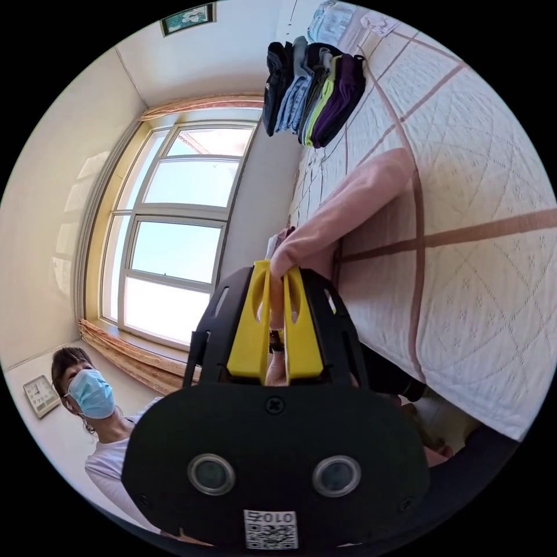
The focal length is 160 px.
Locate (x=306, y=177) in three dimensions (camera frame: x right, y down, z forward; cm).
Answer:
(14.8, -56.7, 75.5)

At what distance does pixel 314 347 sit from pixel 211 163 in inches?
79.93

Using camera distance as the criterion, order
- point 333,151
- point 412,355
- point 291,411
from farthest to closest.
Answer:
point 333,151 > point 412,355 > point 291,411

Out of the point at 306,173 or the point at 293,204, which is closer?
the point at 306,173

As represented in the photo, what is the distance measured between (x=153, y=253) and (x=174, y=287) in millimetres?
451

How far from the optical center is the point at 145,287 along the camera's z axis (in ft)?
4.63

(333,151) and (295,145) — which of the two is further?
(295,145)

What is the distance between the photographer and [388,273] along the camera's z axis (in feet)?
0.53

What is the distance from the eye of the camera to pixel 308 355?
0.07m

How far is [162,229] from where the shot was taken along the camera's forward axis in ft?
4.57

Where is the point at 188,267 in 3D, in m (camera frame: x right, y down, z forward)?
(-0.869, -0.165, 1.428)

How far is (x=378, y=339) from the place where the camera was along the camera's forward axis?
19.8cm

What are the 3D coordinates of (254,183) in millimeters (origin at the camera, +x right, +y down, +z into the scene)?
(-206, -869, 1237)

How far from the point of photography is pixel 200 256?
143.0 centimetres

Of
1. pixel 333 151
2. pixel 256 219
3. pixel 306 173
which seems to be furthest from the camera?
pixel 256 219

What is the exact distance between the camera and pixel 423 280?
0.12 m

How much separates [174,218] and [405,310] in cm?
184.7

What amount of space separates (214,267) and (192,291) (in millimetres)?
389

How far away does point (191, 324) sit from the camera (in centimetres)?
144.7

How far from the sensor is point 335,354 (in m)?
0.07

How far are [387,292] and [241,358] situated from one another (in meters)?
0.17

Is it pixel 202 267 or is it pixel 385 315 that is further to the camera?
pixel 202 267

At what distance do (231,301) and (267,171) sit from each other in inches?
59.68
